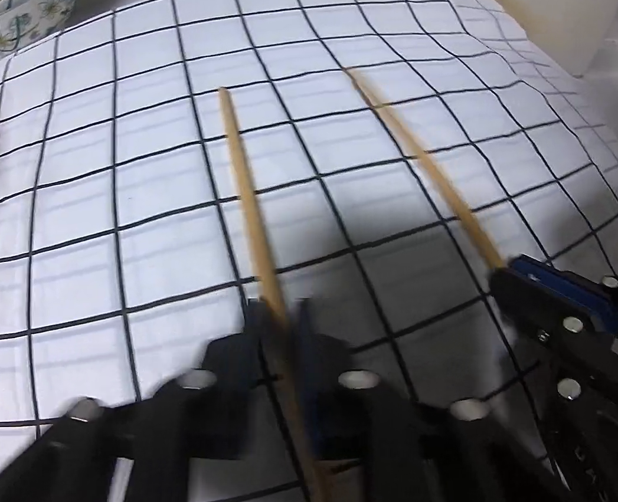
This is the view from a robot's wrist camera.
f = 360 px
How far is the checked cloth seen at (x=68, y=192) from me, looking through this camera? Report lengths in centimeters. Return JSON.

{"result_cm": 15.1}

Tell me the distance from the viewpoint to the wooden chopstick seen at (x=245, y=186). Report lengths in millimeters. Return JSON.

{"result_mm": 157}

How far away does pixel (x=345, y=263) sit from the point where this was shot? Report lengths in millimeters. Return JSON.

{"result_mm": 146}

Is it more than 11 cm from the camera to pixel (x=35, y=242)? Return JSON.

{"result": true}

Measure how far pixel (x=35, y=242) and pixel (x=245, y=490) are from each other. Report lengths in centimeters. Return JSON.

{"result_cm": 14.2}

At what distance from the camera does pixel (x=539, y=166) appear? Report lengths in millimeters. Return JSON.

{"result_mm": 183}

